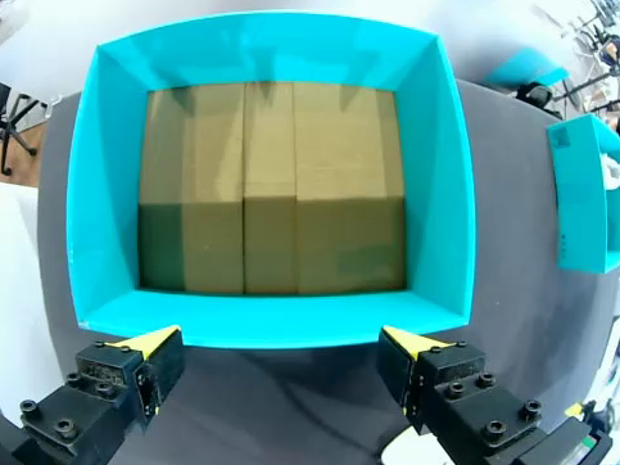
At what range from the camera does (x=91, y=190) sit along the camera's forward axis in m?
0.205

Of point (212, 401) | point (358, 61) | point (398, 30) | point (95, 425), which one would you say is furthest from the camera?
point (212, 401)

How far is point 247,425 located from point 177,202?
349mm

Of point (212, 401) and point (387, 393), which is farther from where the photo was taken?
point (387, 393)

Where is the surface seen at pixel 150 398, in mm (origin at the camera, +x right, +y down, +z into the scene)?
(-53, 58, 69)

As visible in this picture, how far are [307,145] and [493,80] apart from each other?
1.279m

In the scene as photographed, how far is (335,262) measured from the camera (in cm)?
33.9

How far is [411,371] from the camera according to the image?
78 mm

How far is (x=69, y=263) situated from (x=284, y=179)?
260 millimetres

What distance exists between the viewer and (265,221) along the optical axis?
1.077 ft

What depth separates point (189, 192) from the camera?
317 millimetres

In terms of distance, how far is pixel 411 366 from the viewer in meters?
0.078

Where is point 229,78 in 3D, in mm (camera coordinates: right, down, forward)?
(-103, -205, 309)

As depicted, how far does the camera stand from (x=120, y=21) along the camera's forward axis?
46.3 centimetres

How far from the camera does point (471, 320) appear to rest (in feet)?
1.227

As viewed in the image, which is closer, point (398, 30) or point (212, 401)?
point (398, 30)

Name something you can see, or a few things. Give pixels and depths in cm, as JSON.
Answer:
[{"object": "brown cardboard floor", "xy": [272, 189], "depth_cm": 32.9}]

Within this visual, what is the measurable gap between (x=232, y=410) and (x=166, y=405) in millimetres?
111
